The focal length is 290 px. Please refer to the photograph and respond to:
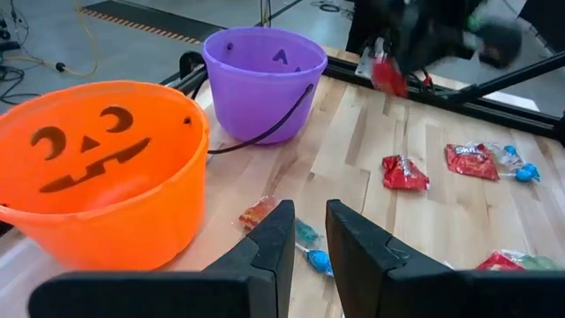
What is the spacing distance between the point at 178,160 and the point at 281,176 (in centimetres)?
14.4

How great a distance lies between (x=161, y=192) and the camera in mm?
204

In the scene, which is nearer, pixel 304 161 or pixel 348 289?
pixel 348 289

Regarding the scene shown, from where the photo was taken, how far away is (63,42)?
2458 millimetres

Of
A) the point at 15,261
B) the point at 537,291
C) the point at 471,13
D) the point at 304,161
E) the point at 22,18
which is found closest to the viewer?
the point at 537,291

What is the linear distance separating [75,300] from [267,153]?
16.33 inches

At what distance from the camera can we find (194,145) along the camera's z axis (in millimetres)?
305

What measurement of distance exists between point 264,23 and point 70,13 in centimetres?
296.0

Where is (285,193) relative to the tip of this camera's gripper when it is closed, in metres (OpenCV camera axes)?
(-0.009, 0.025, 0.283)

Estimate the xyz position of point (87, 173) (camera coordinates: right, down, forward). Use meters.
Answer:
(-0.228, 0.014, 0.328)

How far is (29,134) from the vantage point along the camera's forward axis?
26.0cm

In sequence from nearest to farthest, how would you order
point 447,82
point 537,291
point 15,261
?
1. point 537,291
2. point 15,261
3. point 447,82

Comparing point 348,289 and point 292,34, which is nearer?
point 348,289

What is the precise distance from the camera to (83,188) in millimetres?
323

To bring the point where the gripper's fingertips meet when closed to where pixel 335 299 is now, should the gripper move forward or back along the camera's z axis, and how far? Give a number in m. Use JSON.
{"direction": "forward", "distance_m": 0.186}

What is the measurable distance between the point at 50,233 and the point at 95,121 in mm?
159

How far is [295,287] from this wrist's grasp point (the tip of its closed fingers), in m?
0.22

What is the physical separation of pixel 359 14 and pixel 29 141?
897 mm

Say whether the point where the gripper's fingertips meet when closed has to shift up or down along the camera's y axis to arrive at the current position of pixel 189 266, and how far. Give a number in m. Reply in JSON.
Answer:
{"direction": "down", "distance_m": 0.092}

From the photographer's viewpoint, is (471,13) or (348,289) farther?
(471,13)

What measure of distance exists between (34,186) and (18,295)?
0.330 feet

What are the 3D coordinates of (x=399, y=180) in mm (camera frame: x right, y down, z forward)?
(169, 28, 421)

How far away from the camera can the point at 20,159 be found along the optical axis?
0.827 ft

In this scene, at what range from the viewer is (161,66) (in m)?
2.38

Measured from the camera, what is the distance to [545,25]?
419.3 centimetres

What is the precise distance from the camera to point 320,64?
392 mm

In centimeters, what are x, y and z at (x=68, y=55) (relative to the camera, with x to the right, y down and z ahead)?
(-176.6, -86.9, 230.6)
